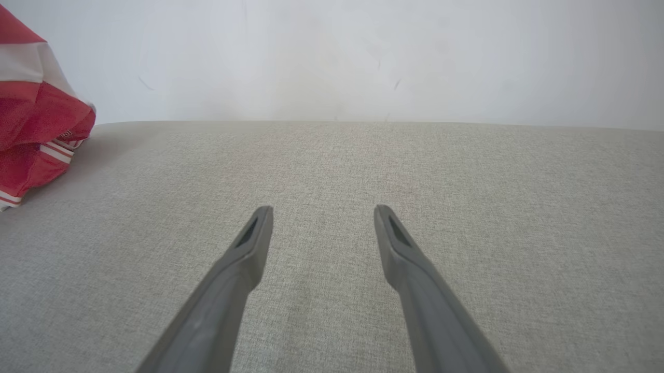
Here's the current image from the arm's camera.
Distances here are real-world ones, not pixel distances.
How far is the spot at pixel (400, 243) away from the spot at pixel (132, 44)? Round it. ~67 centimeters
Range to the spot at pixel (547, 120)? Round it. ~42 centimeters
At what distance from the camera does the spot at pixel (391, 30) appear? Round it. ~39 centimeters
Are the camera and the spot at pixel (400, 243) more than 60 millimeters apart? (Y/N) Y
